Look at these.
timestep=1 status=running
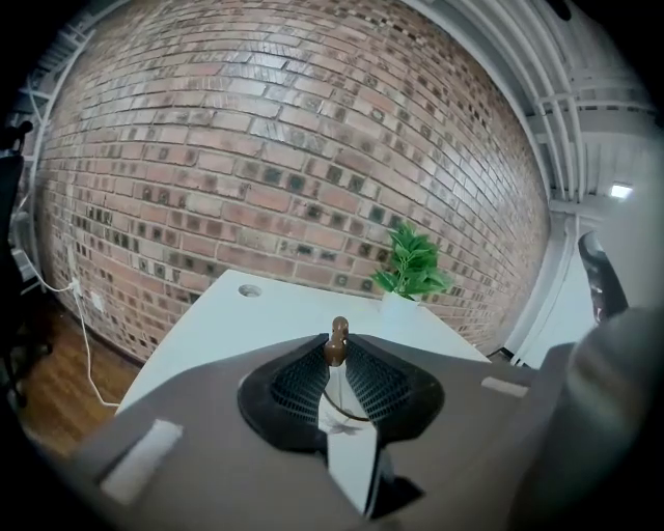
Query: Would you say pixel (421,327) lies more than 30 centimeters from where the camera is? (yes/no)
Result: Yes
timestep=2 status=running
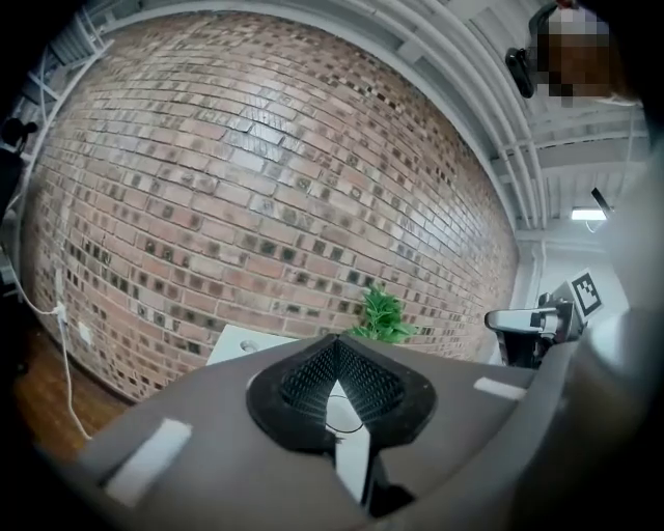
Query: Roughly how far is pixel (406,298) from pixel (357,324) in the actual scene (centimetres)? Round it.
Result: Looks like 28 centimeters.
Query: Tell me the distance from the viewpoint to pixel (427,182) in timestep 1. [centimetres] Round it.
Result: Close to 47 centimeters.
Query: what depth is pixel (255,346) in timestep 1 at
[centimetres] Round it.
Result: Roughly 22 centimeters.
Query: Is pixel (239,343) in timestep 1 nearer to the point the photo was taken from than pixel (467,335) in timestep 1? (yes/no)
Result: Yes
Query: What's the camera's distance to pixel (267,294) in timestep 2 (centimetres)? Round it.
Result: Its depth is about 48 centimeters.
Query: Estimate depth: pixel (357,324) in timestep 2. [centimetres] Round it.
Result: The depth is 62 centimeters.
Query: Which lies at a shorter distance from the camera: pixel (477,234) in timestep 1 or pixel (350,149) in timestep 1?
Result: Going with pixel (350,149) in timestep 1.
